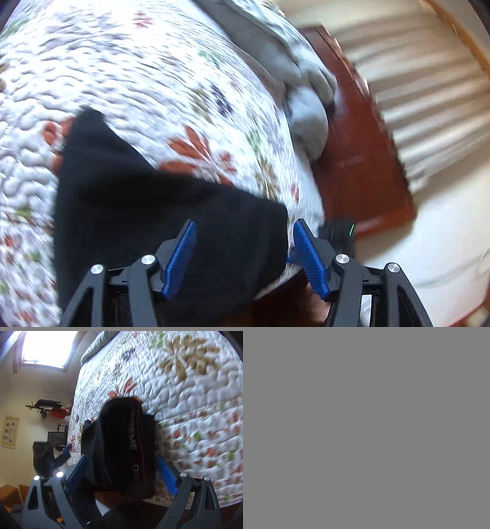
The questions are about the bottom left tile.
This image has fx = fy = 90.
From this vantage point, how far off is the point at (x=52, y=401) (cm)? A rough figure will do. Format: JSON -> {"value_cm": 178}
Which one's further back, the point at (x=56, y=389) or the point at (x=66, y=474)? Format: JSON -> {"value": "point at (x=56, y=389)"}
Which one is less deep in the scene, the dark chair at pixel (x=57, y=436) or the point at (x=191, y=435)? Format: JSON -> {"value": "point at (x=191, y=435)"}
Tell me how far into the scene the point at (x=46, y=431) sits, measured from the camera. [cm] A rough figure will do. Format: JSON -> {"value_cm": 196}
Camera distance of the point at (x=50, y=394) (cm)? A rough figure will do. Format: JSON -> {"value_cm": 211}
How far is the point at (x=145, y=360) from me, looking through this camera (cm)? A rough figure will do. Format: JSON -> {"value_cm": 18}
